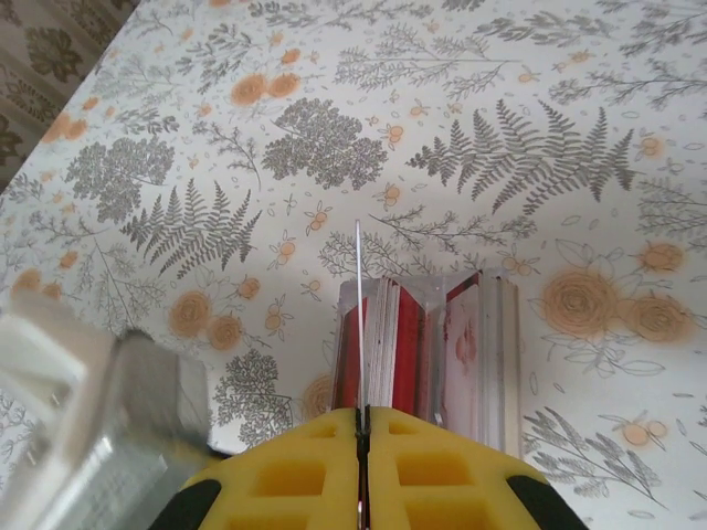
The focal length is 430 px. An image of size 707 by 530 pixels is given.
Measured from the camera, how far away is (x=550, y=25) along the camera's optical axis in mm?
352

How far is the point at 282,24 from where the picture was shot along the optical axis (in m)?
0.467

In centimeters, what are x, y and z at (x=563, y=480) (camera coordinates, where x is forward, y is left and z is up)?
(23.4, -11.4, -11.9)

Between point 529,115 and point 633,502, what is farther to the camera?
point 529,115

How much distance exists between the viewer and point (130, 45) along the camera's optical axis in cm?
55.3

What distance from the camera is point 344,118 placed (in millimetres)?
386

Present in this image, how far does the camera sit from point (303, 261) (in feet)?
1.122

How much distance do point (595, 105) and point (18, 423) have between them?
537 millimetres

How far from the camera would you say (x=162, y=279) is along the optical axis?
38.2 centimetres

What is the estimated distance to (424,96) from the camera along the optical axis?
36.6 centimetres

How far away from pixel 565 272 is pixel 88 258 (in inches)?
16.75

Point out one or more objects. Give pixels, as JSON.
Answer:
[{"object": "clear plastic box", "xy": [486, 343]}]

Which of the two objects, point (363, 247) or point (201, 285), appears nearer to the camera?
point (363, 247)

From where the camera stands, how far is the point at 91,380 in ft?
0.332

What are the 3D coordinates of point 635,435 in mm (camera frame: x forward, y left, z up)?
(231, -151, -93)

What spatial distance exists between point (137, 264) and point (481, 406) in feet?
1.109

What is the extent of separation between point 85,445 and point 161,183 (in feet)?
1.263

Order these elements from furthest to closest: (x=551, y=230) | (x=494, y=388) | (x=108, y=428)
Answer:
(x=551, y=230) > (x=494, y=388) > (x=108, y=428)
